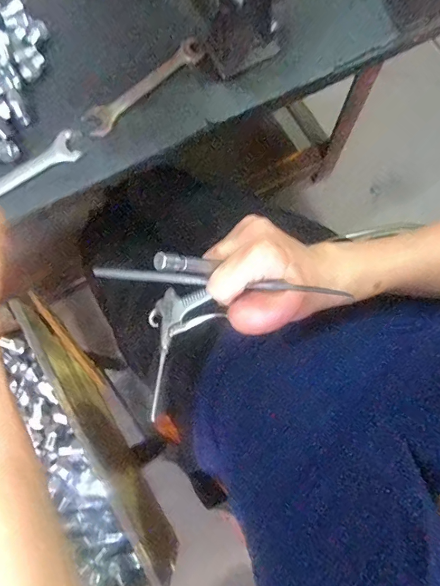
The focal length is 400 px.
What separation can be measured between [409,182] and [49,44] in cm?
97.6

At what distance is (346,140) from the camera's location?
98.0 centimetres

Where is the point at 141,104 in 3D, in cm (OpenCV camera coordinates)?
(-9.2, -22.0, 46.7)

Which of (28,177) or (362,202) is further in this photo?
(362,202)

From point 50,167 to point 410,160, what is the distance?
95.5 centimetres

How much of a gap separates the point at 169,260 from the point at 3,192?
0.290 meters

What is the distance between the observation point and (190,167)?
0.509 m

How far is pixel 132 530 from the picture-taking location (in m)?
0.416

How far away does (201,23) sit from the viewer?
1.594 feet

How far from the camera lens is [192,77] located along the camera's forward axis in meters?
0.479

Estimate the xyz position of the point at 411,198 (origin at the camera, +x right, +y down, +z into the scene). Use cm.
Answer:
(55.7, -27.5, 116.5)

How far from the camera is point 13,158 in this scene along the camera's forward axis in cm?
44.8

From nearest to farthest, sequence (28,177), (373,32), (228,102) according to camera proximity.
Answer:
(28,177)
(228,102)
(373,32)

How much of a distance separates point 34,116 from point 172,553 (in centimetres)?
53.4

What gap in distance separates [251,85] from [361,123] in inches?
26.43

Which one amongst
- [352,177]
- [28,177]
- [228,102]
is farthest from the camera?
[352,177]

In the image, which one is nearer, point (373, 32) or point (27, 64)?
point (27, 64)

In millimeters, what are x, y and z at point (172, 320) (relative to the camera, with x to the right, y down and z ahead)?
(-64, 37, 541)

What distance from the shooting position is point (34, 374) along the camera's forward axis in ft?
1.606

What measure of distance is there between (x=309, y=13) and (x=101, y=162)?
0.337 m

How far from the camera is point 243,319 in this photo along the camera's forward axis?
0.893 feet

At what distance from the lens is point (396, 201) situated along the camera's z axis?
1173mm

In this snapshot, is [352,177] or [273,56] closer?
[273,56]
